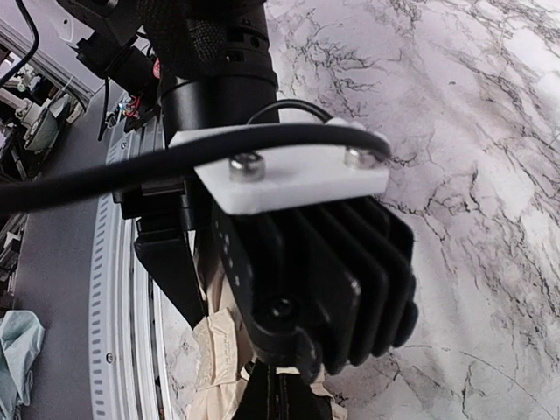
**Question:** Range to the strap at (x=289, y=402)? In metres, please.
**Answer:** The strap at (x=289, y=402) has a depth from the camera of 0.063 m.

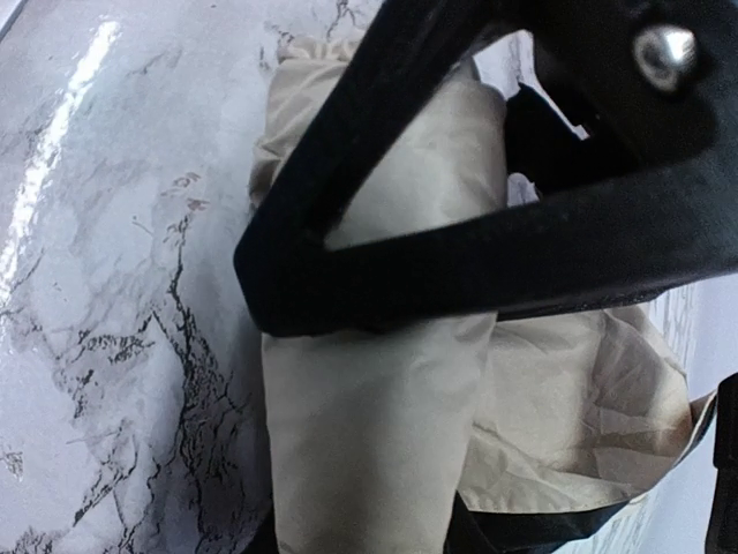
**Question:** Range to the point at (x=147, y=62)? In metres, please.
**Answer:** The point at (x=147, y=62) has a depth from the camera of 0.080 m.

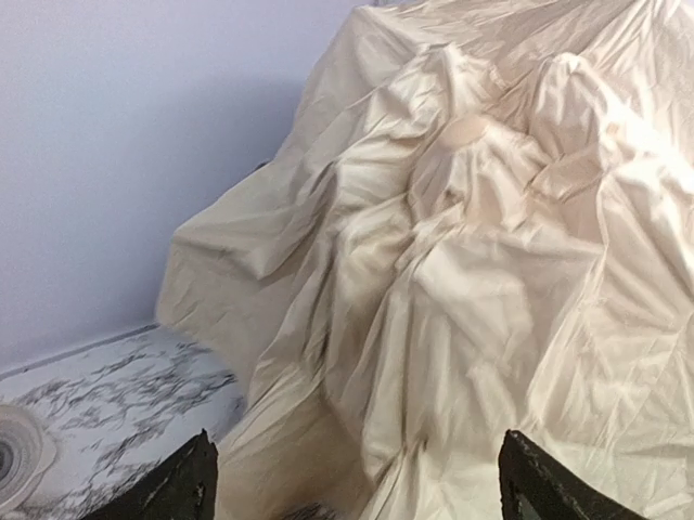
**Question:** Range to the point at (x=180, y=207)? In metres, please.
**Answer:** The point at (x=180, y=207) has a depth from the camera of 0.610 m.

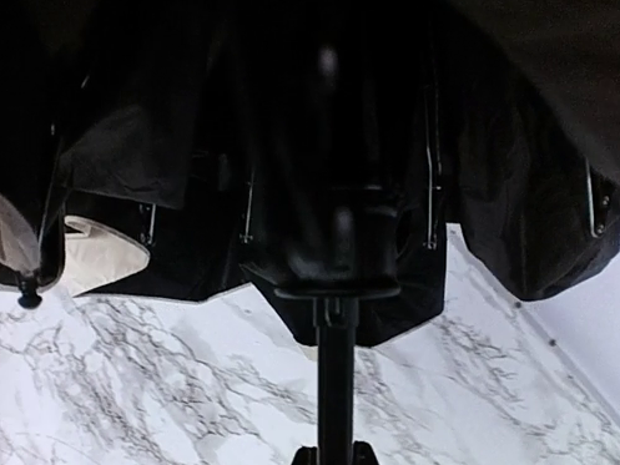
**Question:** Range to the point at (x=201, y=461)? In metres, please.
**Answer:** The point at (x=201, y=461) has a depth from the camera of 0.306 m.

